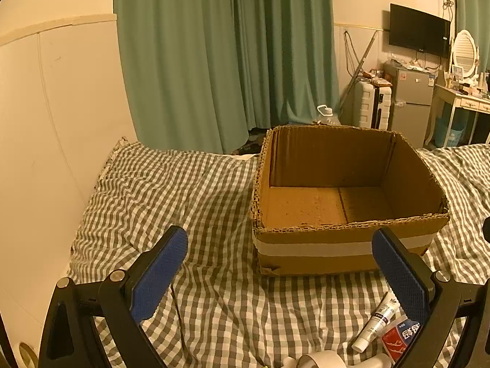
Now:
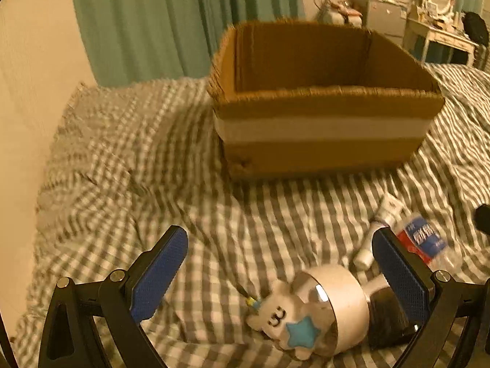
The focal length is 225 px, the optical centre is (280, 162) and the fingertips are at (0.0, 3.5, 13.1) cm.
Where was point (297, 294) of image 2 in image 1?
out of view
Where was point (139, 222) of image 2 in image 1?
[177, 293]
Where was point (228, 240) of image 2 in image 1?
[253, 323]
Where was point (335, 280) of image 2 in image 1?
[329, 364]
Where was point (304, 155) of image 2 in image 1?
[322, 265]
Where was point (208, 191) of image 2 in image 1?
[240, 279]
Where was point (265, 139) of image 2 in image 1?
[292, 255]
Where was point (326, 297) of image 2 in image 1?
out of view
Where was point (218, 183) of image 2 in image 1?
[249, 274]
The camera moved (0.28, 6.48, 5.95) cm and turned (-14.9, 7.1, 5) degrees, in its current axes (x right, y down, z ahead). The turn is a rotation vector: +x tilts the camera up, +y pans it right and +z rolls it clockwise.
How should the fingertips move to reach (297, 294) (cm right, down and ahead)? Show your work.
In image 1: out of view, so can't triangulate
Estimated depth ≈ 15.8 cm
Right of the camera ≈ 1.4 cm
Down from the camera ≈ 10.5 cm
From the fingertips = (right, down, depth) - fingertips = (1.4, 10.5, 15.8) - (0.0, 3.5, 13.1) = (1.4, 7.0, 2.7) cm
If I closed now, would that point be between the fingertips? no
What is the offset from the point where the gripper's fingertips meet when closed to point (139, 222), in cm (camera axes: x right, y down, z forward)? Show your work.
In image 1: (177, 293)
Lens distortion: too large to triangulate
Estimated depth ≈ 25.4 cm
Right of the camera ≈ -19.1 cm
Down from the camera ≈ 8.0 cm
From the fingertips = (right, down, depth) - fingertips = (-19.1, 8.0, 25.4) - (0.0, 3.5, 13.1) = (-19.1, 4.5, 12.3) cm
If I closed now, would that point be between the fingertips? no
